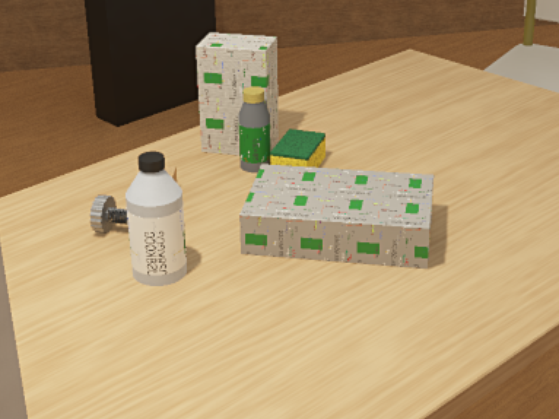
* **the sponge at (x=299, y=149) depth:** 138.7 centimeters
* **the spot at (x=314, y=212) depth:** 119.2 centimeters
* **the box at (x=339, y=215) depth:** 118.5 centimeters
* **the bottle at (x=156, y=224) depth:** 111.7 centimeters
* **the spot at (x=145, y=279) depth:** 115.4 centimeters
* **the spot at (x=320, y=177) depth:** 127.4 centimeters
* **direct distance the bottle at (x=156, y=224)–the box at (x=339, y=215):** 21.9 centimeters
